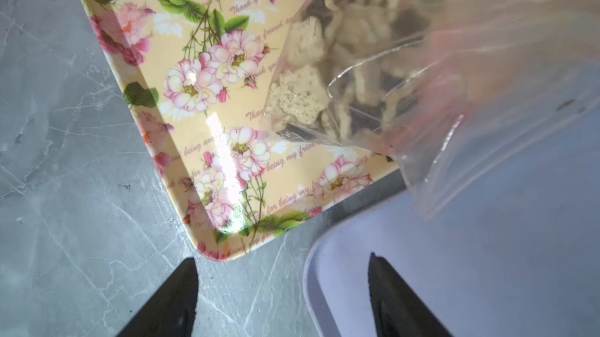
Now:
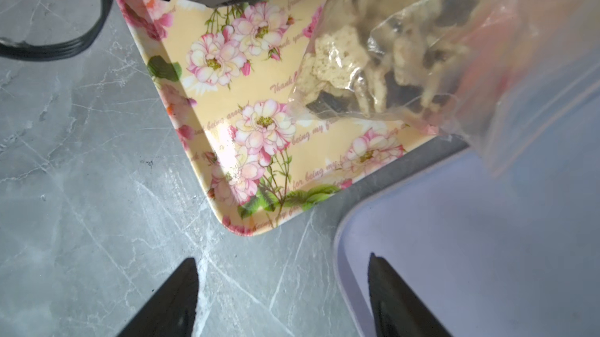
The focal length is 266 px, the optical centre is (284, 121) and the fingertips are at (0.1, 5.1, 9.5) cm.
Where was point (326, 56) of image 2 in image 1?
[290, 92]
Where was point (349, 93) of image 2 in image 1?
[314, 127]
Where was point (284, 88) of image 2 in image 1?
[259, 116]
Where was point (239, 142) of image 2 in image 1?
[215, 167]
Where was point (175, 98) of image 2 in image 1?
[152, 125]
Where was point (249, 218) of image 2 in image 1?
[224, 243]
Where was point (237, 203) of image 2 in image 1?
[213, 227]
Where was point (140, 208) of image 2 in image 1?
[117, 231]
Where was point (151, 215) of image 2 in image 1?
[129, 238]
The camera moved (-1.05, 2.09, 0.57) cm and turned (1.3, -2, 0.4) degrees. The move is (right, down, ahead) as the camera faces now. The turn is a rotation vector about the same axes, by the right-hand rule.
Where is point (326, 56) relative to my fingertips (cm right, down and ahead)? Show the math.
In image 1: (290, 92)
Lens distortion: small
Without the rotation = (290, 92) rotated by (-1.3, 2, -0.4) degrees = (299, 98)
Shift in y = 98 − 56 = 42 px
Pixels from centre = 98 − 121 = -23 px
Depth = (focal length × move down − pixels from centre × move ahead) ÷ shift = (266 × 2.09 − (-23) × 0.57) ÷ 42 = (555.94 − (-13.11)) ÷ 42 = 569.05 ÷ 42 = 13.5 cm
Right of the camera ≈ 2.1 cm
Down from the camera ≈ -3.1 cm
From the fingertips = (right, down, depth) − fingertips = (2.1, -3.1, 13.5) − (0.1, 5.1, 9.5) = (2.0, -8.2, 4.0) cm
Between the fingers? no
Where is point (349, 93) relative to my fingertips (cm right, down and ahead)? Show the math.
In image 1: (314, 127)
Lens distortion: small
Without the rotation = (314, 127) rotated by (-1.3, 2, -0.4) degrees = (324, 133)
Shift in y = 133 − 93 = 40 px
Pixels from centre = 133 − 121 = 12 px
Depth = (focal length × move down − pixels from centre × move ahead) ÷ shift = (266 × 2.09 − 12 × 0.57) ÷ 40 = (555.94 − 6.84) ÷ 40 = 549.1 ÷ 40 = 13.7 cm
Right of the camera ≈ 3.4 cm
Down from the camera ≈ -1.3 cm
From the fingertips = (right, down, depth) − fingertips = (3.4, -1.3, 13.7) − (0.1, 5.1, 9.5) = (3.3, -6.4, 4.2) cm
Between the fingers? no
